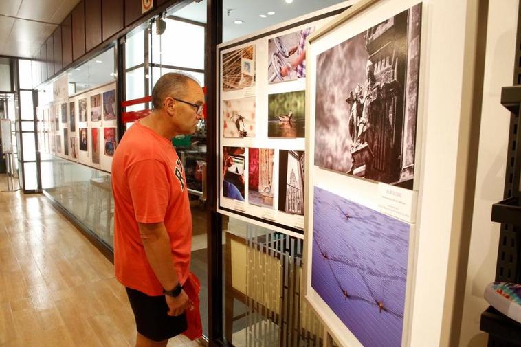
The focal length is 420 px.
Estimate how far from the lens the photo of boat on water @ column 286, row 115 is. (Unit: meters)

1.88

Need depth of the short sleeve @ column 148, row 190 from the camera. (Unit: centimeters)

171

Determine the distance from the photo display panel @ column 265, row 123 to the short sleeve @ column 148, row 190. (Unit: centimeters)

64

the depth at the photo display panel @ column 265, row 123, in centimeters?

200

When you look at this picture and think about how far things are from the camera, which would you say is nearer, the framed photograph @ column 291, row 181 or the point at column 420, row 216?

point at column 420, row 216

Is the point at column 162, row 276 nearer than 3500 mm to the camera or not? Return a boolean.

True

